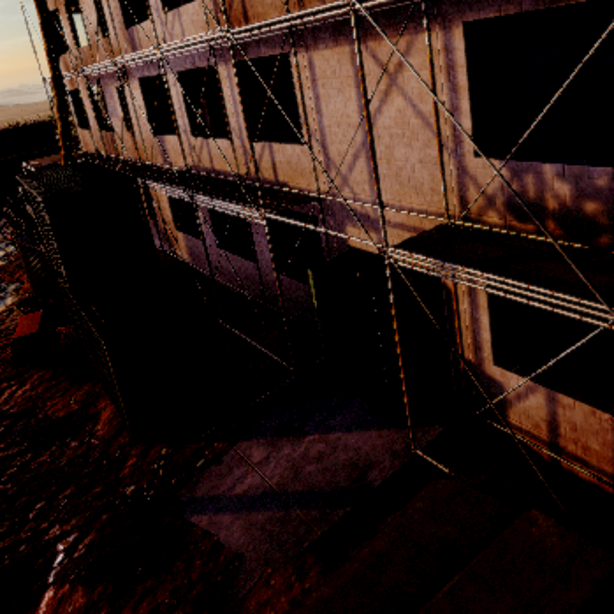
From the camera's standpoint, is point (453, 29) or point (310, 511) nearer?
point (453, 29)

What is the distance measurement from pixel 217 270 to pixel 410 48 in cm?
1277

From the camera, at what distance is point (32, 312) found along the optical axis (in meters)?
19.6

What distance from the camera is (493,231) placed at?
944cm

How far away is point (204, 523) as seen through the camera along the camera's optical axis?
429 inches

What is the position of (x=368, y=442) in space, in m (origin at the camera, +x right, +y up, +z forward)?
(1.22, -2.53, 11.53)

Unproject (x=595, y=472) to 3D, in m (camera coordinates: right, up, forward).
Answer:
(4.82, -2.67, 9.84)

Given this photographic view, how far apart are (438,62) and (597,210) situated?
138 inches

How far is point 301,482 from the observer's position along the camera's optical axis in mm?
11095

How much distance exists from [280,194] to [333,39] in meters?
4.29

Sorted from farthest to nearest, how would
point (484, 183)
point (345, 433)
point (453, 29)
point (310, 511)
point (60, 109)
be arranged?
point (60, 109) → point (345, 433) → point (310, 511) → point (484, 183) → point (453, 29)

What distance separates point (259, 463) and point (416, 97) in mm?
7660

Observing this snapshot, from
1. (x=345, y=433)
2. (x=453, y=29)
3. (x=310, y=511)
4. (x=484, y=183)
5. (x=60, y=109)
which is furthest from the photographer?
(x=60, y=109)

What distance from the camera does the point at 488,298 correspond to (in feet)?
33.6

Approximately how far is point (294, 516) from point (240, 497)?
1.24 meters

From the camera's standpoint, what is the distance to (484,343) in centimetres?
1078

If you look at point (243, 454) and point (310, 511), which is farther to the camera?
point (243, 454)

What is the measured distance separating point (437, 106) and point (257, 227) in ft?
28.7

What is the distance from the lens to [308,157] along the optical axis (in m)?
13.2

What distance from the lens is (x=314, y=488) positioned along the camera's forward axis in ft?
35.8

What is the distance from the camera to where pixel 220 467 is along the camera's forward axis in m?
12.0

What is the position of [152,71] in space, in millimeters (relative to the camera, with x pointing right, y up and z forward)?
(-5552, 8475, 19222)
